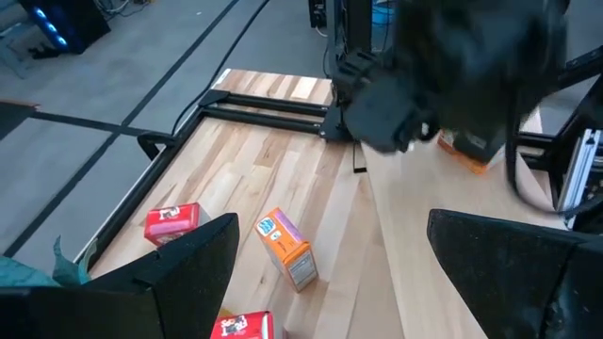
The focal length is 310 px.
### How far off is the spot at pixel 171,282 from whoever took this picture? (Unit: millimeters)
around 69 mm

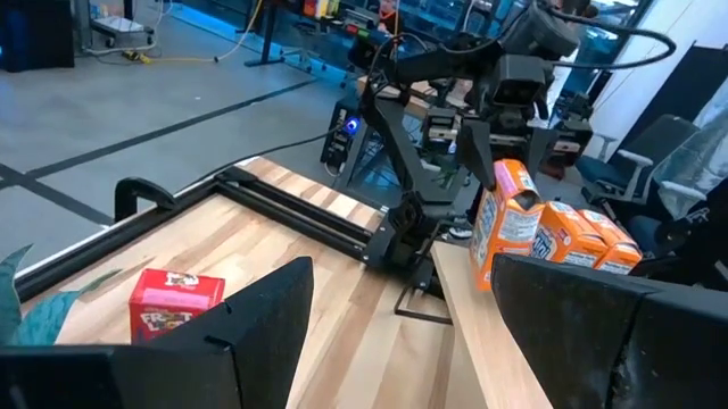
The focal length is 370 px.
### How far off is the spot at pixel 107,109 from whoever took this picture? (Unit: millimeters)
around 2413 mm

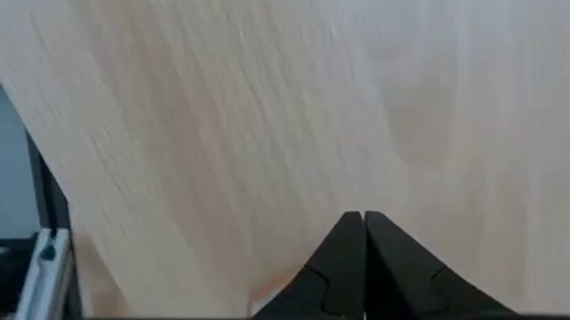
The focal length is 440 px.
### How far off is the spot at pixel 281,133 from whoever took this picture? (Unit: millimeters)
around 150 mm

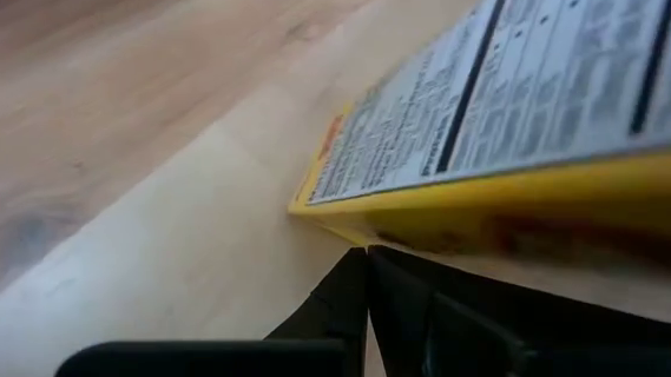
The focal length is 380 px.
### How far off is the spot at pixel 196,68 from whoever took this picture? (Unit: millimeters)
around 138 mm

